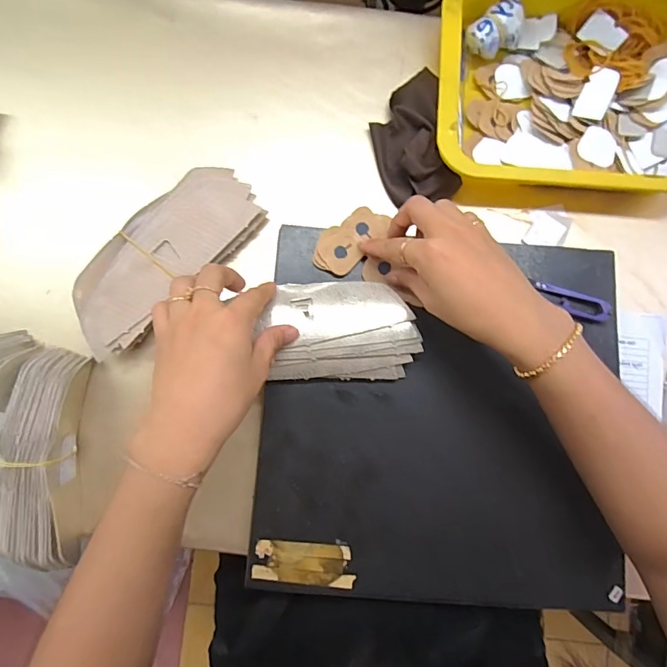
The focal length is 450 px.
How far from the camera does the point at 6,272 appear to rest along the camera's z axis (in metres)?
0.410

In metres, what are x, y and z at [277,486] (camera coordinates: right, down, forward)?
(-0.046, 0.126, 0.368)

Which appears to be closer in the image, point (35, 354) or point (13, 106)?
point (35, 354)

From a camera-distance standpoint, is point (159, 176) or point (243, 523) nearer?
point (243, 523)

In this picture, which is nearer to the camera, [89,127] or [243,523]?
[243,523]

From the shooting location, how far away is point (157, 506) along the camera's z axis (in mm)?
264

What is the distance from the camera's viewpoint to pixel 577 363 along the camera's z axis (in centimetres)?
29.0

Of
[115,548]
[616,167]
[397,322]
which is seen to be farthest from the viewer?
[616,167]

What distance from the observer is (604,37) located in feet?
1.382

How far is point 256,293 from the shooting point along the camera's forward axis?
320mm

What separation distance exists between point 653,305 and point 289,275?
33.8 cm

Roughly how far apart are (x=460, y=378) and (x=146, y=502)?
0.859 ft

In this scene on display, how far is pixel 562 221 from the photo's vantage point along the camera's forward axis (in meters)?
0.422

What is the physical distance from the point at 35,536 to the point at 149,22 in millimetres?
468

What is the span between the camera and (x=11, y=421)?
1.125 feet

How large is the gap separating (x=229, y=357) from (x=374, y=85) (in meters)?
0.315

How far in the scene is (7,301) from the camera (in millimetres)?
407

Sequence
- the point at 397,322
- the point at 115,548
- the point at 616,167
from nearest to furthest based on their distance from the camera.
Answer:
the point at 115,548 → the point at 397,322 → the point at 616,167

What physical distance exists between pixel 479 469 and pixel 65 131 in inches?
19.46

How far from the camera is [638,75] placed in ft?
1.354

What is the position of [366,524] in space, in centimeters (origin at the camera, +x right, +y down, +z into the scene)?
(2.7, 15.6, 36.5)

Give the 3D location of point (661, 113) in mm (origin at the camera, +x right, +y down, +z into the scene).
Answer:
(301, -202, 410)

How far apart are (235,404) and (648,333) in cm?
37.6
